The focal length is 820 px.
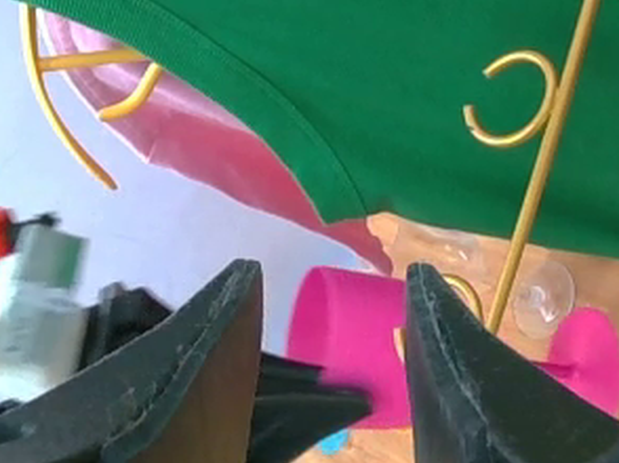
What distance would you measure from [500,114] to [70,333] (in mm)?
235

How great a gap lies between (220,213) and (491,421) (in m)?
0.900

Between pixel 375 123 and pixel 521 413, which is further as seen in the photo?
pixel 375 123

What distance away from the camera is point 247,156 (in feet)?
1.612

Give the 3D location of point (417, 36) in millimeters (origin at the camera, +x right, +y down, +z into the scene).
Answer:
(53, -96, 395)

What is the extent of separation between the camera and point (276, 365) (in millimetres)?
383

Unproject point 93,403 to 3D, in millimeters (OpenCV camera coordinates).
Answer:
(-22, 17, 85)

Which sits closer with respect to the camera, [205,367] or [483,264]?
[205,367]

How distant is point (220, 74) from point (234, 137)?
106mm

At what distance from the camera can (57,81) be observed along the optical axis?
859 millimetres

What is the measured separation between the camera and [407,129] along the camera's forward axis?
0.413 meters

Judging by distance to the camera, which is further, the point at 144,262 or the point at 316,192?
the point at 144,262

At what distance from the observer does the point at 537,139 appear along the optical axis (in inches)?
16.98

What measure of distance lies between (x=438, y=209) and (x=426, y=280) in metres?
0.307

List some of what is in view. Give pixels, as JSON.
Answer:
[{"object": "wine glass rack", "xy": [588, 9]}]

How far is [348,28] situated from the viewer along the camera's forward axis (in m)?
0.385

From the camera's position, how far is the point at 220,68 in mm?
378

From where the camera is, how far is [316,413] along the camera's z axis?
384mm
